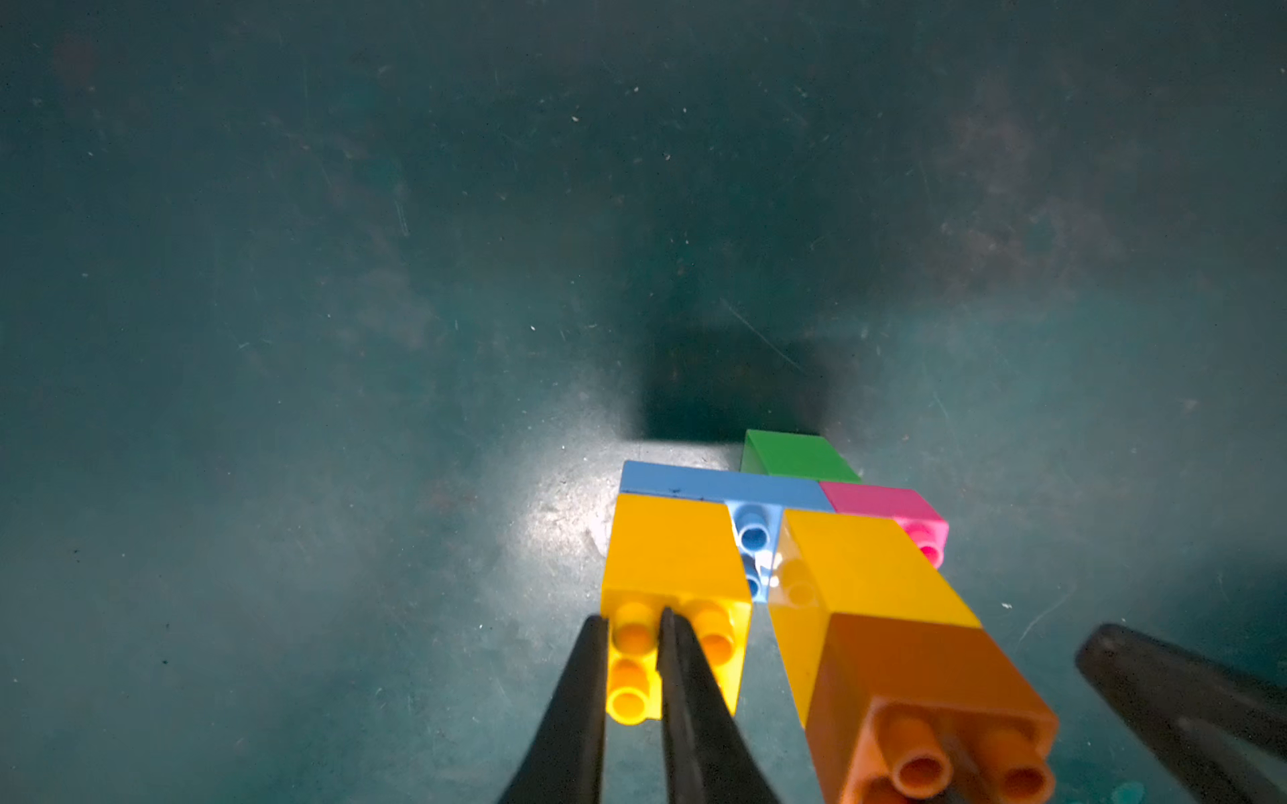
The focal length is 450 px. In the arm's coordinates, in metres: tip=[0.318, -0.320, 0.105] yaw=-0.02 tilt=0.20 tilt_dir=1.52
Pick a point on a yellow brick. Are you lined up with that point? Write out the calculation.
Yellow brick: at (672, 548)
Going straight down, the gripper lands at: (638, 648)
Offset right in the image ≈ 0.009 m
Offset up in the image ≈ 0.014 m
Image right, in the arm's axes = (cos(yaw), sin(yaw)) = (cos(-0.02), sin(-0.02)) = (1.000, -0.020)
Image up, in the arm's axes = (-sin(yaw), cos(yaw)) = (0.020, 1.000)
Move = offset right × image right + offset up × image up = 0.009 × (1.000, -0.020) + 0.014 × (0.020, 1.000) = (0.009, 0.014) m
New position = tip + move = (0.318, -0.320) + (0.009, 0.014) = (0.327, -0.306) m
Length of the move = √(0.009² + 0.014²) = 0.017 m
Lined up (within 0.02 m)? 0.017 < 0.02, so yes
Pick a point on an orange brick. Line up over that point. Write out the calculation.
Orange brick: at (927, 713)
Going straight down, the gripper lands at: (638, 648)
Offset right in the image ≈ 0.047 m
Offset up in the image ≈ 0.008 m (measured parallel to the ground, though from here the point appears below the landing spot)
Image right, in the arm's axes = (cos(yaw), sin(yaw)) = (cos(-0.02), sin(-0.02)) = (1.000, -0.020)
Image up, in the arm's axes = (-sin(yaw), cos(yaw)) = (0.020, 1.000)
Move = offset right × image right + offset up × image up = 0.047 × (1.000, -0.020) + 0.008 × (0.020, 1.000) = (0.047, 0.007) m
New position = tip + move = (0.318, -0.320) + (0.047, 0.007) = (0.365, -0.313) m
Length of the move = √(0.047² + 0.007²) = 0.048 m
Lined up before the move (within 0.02 m)? 0.048 ≥ 0.02, so no
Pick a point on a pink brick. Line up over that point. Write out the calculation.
Pink brick: at (860, 500)
Going straight down, the gripper lands at: (638, 648)
Offset right in the image ≈ 0.064 m
Offset up in the image ≈ 0.012 m
Image right, in the arm's axes = (cos(yaw), sin(yaw)) = (cos(-0.02), sin(-0.02)) = (1.000, -0.020)
Image up, in the arm's axes = (-sin(yaw), cos(yaw)) = (0.020, 1.000)
Move = offset right × image right + offset up × image up = 0.064 × (1.000, -0.020) + 0.012 × (0.020, 1.000) = (0.064, 0.011) m
New position = tip + move = (0.318, -0.320) + (0.064, 0.011) = (0.382, -0.309) m
Length of the move = √(0.064² + 0.011²) = 0.065 m
Lined up before the move (within 0.02 m)? 0.065 ≥ 0.02, so no
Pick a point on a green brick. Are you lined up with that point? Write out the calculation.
Green brick: at (775, 453)
Going straight down, the gripper lands at: (638, 648)
Offset right in the image ≈ 0.048 m
Offset up in the image ≈ 0.014 m
Image right, in the arm's axes = (cos(yaw), sin(yaw)) = (cos(-0.02), sin(-0.02)) = (1.000, -0.020)
Image up, in the arm's axes = (-sin(yaw), cos(yaw)) = (0.020, 1.000)
Move = offset right × image right + offset up × image up = 0.048 × (1.000, -0.020) + 0.014 × (0.020, 1.000) = (0.048, 0.013) m
New position = tip + move = (0.318, -0.320) + (0.048, 0.013) = (0.366, -0.307) m
Length of the move = √(0.048² + 0.013²) = 0.050 m
Lined up (within 0.02 m)? 0.050 ≥ 0.02, so no
